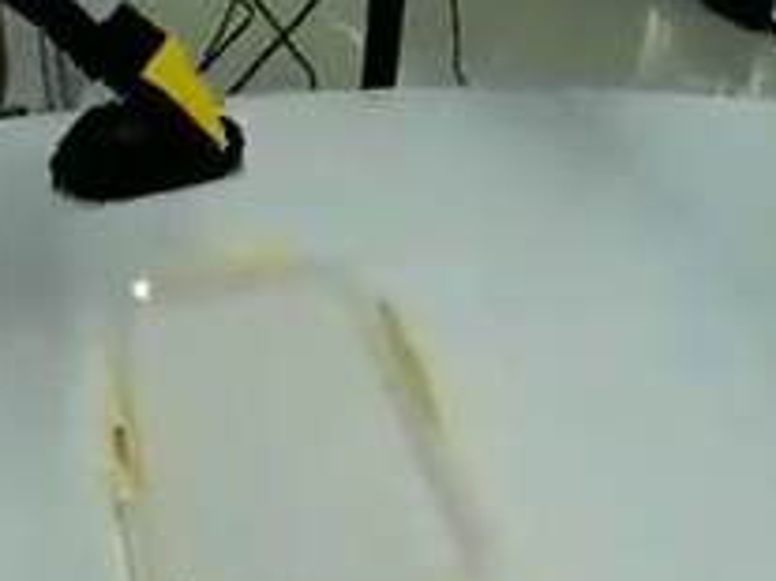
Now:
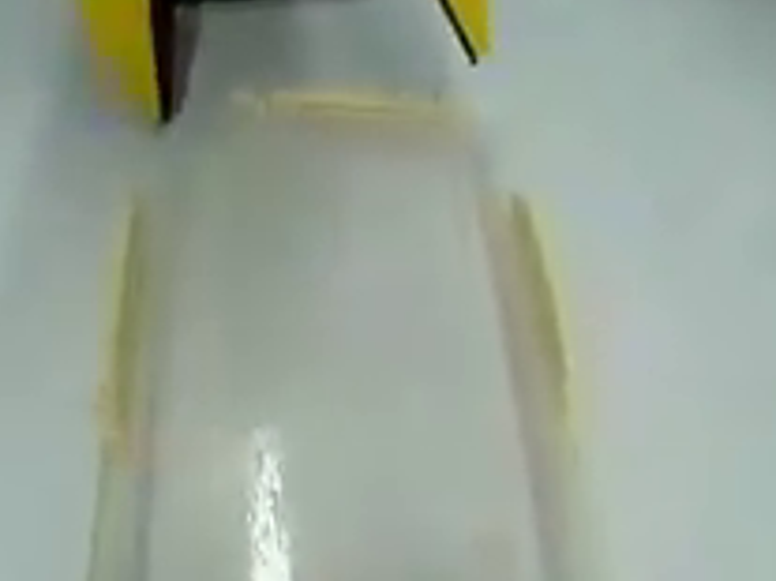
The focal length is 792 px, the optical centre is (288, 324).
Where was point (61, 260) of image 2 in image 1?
[52, 390]
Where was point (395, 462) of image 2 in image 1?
[330, 484]
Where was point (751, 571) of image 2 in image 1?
[610, 512]
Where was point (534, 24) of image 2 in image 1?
[370, 179]
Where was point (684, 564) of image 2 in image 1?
[556, 515]
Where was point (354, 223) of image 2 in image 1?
[264, 338]
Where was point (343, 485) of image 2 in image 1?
[297, 504]
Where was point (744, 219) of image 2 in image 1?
[554, 288]
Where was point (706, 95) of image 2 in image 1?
[513, 207]
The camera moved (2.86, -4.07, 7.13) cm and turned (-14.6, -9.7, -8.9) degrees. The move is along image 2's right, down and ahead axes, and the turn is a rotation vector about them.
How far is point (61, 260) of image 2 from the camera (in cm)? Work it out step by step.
Same point in image 1: (52, 390)
Lens distortion: too large to triangulate
Depth by eye ≈ 21.9 cm
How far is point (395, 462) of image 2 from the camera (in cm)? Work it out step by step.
Same point in image 1: (330, 484)
Lens distortion: small
Without the rotation = (330, 484) rotated by (14.6, 9.7, 8.9) degrees = (455, 297)
Shift in y = 297 − 462 = -165 px
Pixels from centre = 297 − 324 = -27 px
Depth = (focal length × move down − pixels from centre × move ahead) ÷ shift = (792 × (-4.07) − (-27) × 7.13) ÷ (-165) = (-3223.44 − (-192.51)) ÷ (-165) = -3030.93 ÷ (-165) = 18.4 cm
